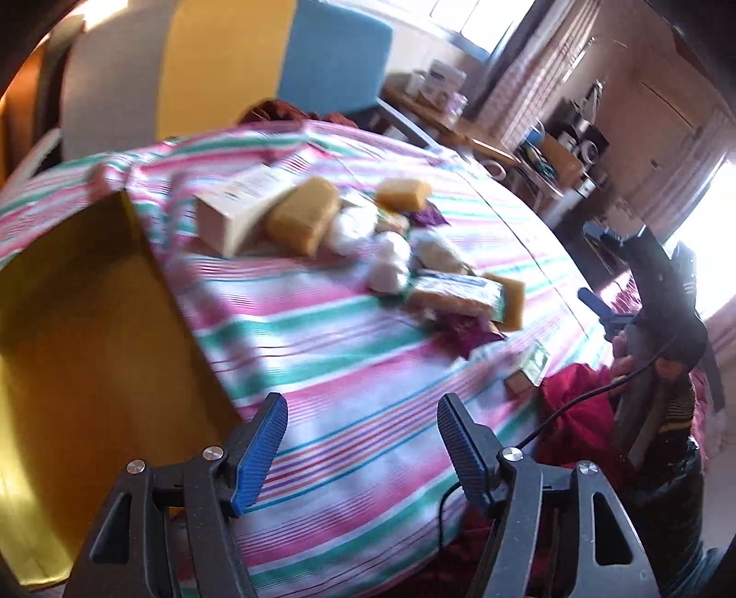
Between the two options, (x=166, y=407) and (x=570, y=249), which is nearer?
(x=166, y=407)

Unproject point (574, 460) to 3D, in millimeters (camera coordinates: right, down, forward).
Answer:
(211, 138, 196)

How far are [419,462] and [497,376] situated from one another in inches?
5.49

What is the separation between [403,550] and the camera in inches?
6.24

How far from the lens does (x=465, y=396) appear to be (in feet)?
0.821

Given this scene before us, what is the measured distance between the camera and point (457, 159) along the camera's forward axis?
2.251 ft

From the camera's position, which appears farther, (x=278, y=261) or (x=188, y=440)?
(x=278, y=261)

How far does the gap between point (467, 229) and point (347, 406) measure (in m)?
0.371

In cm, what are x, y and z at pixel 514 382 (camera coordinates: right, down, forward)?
(16.3, 6.5, 26.6)

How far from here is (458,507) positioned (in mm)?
189

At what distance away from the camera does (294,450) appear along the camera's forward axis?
17.4cm

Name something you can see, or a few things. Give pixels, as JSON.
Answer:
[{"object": "open yellow box", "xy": [92, 331]}]

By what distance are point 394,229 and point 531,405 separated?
0.268m

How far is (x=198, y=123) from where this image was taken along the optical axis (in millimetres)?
591

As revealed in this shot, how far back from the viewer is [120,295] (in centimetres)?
18.2

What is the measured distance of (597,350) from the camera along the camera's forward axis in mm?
411

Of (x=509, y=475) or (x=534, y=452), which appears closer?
(x=509, y=475)

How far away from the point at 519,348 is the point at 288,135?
43.9cm
